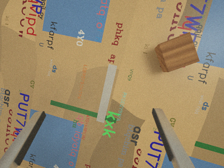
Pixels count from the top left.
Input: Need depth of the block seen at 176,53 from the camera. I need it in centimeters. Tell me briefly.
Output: Relative to the camera, the block seen at 176,53 sits at a depth of 13.2 cm.
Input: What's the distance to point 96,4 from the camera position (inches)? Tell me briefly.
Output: From the lens, point 96,4 is about 6.5 in away.
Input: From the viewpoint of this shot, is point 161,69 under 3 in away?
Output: Nope.
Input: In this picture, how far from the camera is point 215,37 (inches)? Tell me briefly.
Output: From the lens, point 215,37 is about 5.9 in away.
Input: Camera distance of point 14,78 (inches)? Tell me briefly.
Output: In this image, the depth of point 14,78 is roughly 7.7 in.
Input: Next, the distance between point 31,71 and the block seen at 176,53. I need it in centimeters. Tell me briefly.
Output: The distance of point 31,71 from the block seen at 176,53 is about 19.2 cm.
